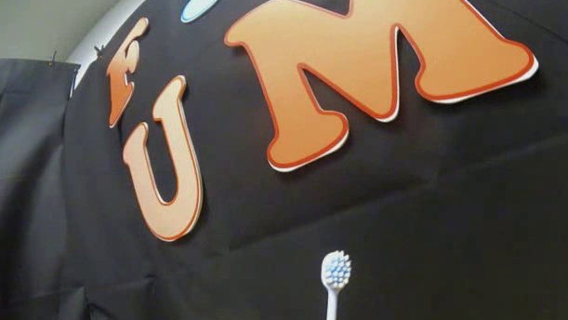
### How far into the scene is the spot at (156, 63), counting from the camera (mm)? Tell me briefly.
In camera coordinates, the spot at (156, 63) has a depth of 584 mm.

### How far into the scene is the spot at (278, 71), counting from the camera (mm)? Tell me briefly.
In camera coordinates, the spot at (278, 71) has a depth of 395 mm.

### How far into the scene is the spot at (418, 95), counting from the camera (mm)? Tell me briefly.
In camera coordinates, the spot at (418, 95) has a depth of 302 mm.

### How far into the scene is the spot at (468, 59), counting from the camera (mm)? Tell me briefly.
In camera coordinates, the spot at (468, 59) has a depth of 268 mm.

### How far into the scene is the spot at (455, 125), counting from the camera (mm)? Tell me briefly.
In camera coordinates, the spot at (455, 125) has a depth of 281 mm.

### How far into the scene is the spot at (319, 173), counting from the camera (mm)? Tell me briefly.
In camera coordinates, the spot at (319, 173) has a depth of 362 mm.

